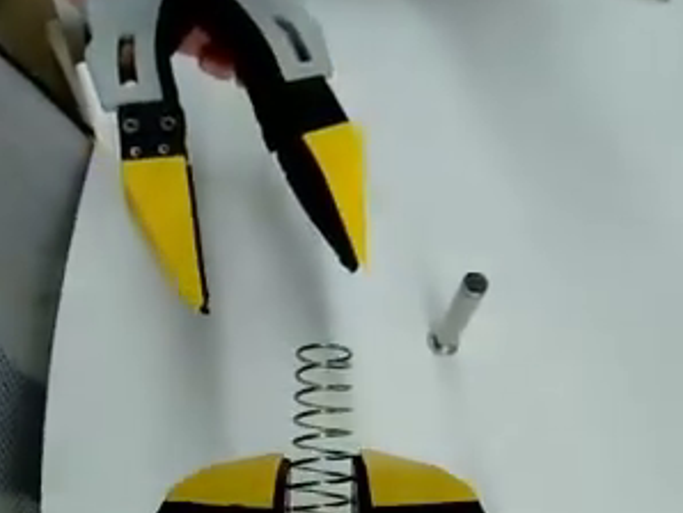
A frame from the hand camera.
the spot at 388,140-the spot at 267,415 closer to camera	spot at 267,415
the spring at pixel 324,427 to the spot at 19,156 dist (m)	0.24
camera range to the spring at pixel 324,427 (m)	0.21
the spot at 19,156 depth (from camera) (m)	0.25
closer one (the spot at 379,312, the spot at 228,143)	spot at 379,312
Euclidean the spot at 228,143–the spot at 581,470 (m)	0.29
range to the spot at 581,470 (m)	0.20
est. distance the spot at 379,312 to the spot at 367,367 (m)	0.03
